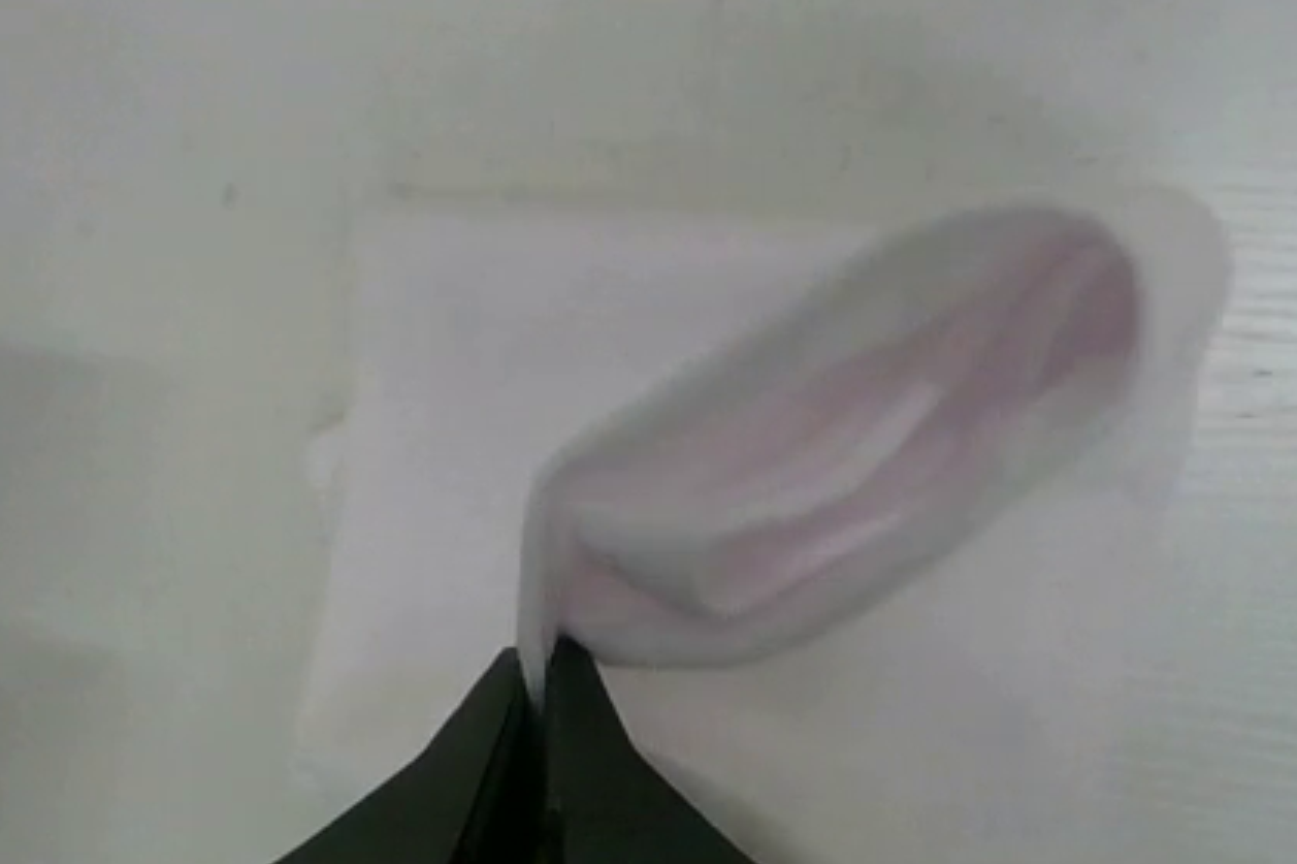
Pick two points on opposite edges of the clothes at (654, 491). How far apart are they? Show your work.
Actual size ~ 19.4 cm
Opposite edges: (343, 453), (1142, 552)
Apparent size = sqrt((1142 - 343)**2 + (552 - 453)**2) = 805 px
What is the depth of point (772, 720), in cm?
27.8
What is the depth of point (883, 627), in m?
0.269
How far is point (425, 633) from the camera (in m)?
0.312
